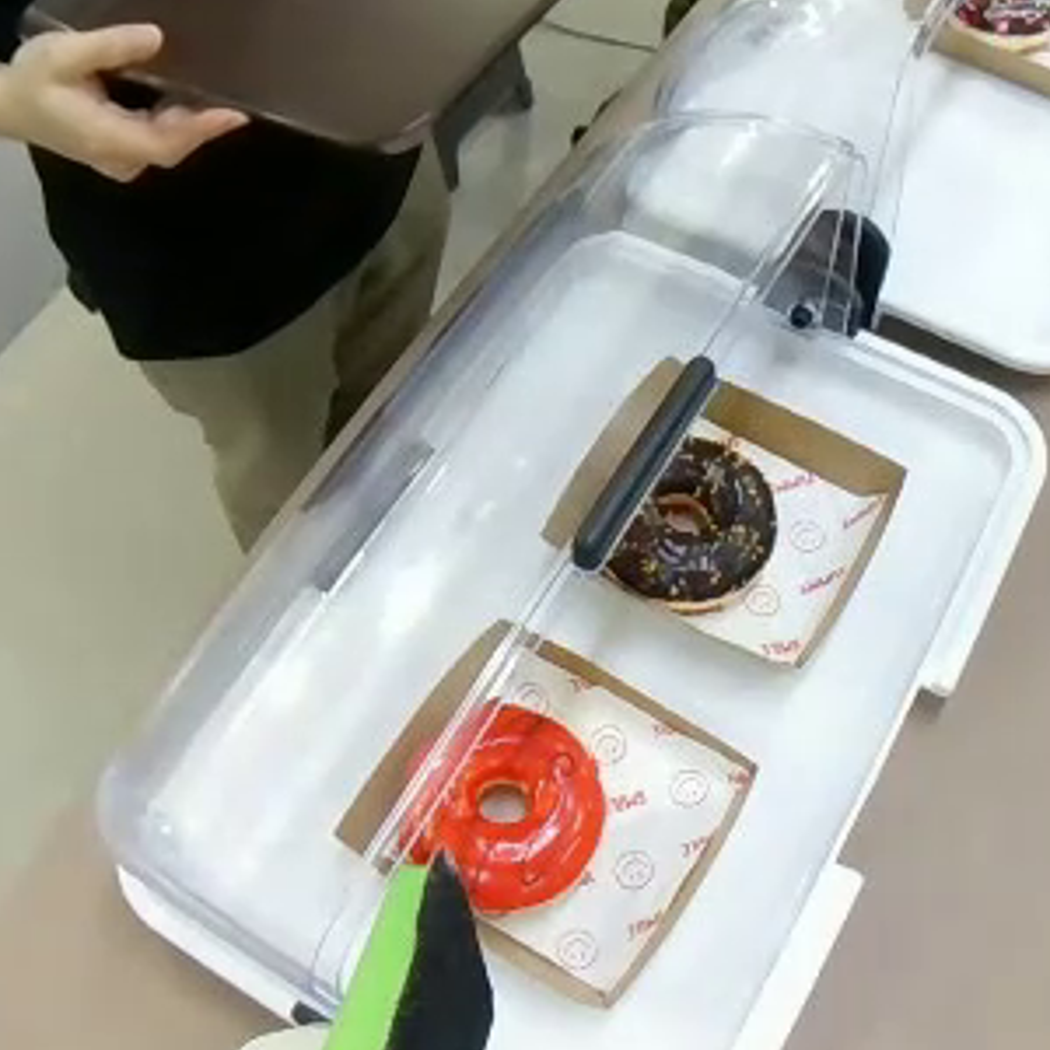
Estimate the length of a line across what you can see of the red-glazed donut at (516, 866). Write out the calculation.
True size ≈ 7.4 cm
Edges: (446, 786), (595, 847)
Size in the image = √((595 - 446)² + (847 - 786)²) = 161 px
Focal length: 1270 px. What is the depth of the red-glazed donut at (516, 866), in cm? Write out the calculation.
Depth = focal length × true size / size in the image = 1270 × 7.4 / 161 = 58.4 cm
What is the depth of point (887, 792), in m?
0.61
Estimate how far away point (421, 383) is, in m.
0.68
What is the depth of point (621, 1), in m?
2.25
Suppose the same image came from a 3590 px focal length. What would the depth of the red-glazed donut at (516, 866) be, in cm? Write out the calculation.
Depth = focal length × true size / size in the image = 3590 × 7.4 / 161 = 165.0 cm
